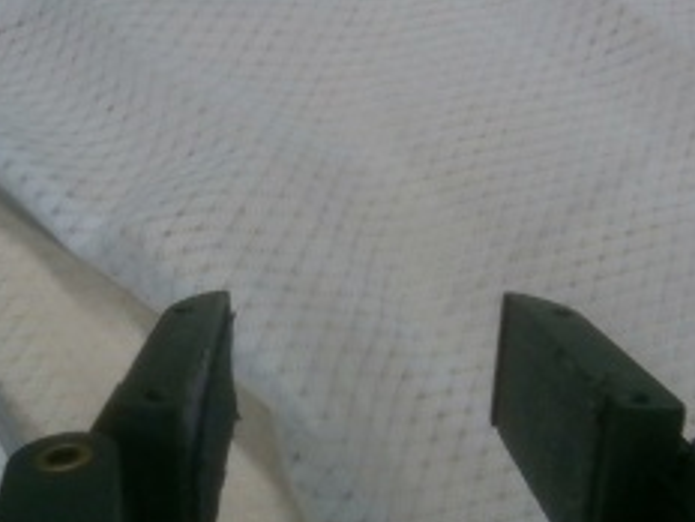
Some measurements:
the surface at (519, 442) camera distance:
10cm
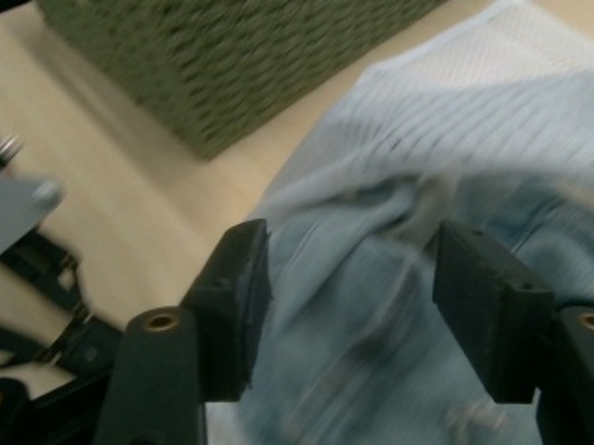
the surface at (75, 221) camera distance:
27cm
